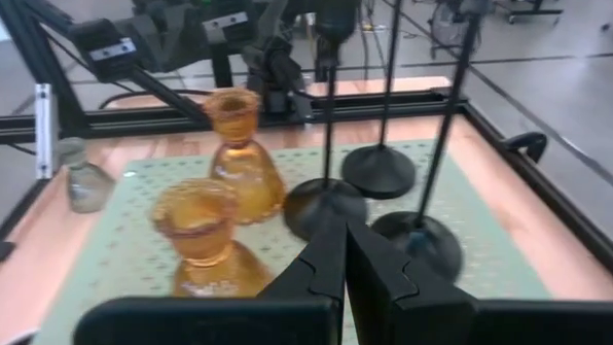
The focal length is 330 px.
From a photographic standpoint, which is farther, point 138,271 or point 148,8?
point 148,8

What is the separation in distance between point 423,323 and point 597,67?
13.762ft

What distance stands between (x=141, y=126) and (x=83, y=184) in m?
0.185

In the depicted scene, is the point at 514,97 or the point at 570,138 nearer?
the point at 570,138

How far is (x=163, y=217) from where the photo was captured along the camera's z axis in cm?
14.5

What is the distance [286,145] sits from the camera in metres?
0.580

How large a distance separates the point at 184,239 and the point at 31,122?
67.3cm

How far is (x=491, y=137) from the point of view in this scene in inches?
22.39

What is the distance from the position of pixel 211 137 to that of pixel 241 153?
383 millimetres

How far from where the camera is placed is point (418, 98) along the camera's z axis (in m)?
0.686

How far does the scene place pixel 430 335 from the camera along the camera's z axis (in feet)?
0.142

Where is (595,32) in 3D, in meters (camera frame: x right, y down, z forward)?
(3.337, -1.619, 3.750)

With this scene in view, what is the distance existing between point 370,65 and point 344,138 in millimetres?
2808

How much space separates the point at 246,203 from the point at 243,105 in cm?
7.2

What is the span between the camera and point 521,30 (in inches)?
152.78

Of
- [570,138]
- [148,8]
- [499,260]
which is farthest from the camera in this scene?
[570,138]

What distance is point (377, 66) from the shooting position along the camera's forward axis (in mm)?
3173

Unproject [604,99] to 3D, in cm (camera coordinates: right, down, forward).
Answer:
(237.7, -58.3, 258.3)

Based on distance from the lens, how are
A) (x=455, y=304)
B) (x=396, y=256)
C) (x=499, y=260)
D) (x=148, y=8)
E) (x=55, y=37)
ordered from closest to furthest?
(x=455, y=304)
(x=396, y=256)
(x=499, y=260)
(x=148, y=8)
(x=55, y=37)

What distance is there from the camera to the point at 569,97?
8.616ft

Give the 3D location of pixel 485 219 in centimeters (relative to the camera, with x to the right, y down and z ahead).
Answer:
(13.9, 3.7, 25.4)

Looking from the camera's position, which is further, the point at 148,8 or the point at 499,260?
the point at 148,8

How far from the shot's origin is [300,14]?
535 millimetres
